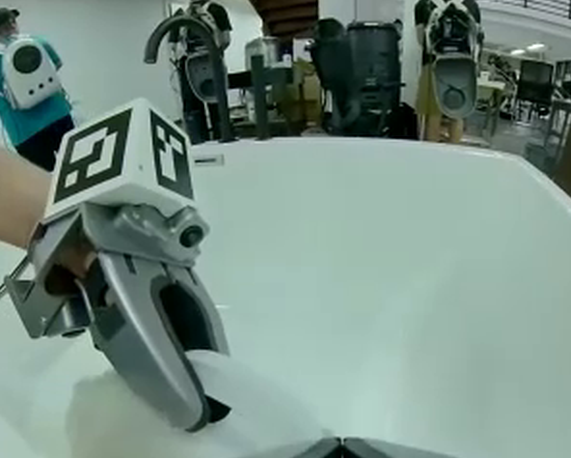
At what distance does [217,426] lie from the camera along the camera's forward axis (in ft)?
0.425

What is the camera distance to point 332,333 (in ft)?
2.233

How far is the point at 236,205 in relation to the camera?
74.4 centimetres

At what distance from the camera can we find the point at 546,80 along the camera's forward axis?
282.2cm

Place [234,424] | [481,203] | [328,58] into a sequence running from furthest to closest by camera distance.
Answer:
[328,58] > [481,203] > [234,424]

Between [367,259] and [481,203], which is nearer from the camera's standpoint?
[481,203]

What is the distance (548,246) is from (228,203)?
671mm

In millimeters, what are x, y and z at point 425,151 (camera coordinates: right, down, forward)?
(272, -165, 548)

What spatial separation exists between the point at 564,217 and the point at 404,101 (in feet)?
8.971

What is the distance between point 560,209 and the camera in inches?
11.03

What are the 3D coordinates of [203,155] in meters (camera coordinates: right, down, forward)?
(-0.205, -0.185, 0.749)

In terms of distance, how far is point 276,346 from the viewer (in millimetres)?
693

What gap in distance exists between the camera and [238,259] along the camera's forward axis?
2.570 feet

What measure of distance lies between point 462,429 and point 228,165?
70.8 centimetres

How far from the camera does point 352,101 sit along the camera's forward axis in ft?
6.642

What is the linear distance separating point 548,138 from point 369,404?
3120 mm

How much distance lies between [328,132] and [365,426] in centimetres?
207.9

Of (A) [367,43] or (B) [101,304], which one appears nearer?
(B) [101,304]

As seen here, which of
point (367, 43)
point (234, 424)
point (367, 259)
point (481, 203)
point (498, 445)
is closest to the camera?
point (234, 424)

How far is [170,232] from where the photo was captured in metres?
0.195

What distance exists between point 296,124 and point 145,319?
2962 millimetres

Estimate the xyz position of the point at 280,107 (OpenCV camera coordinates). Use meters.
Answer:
(-0.070, -1.184, 2.872)
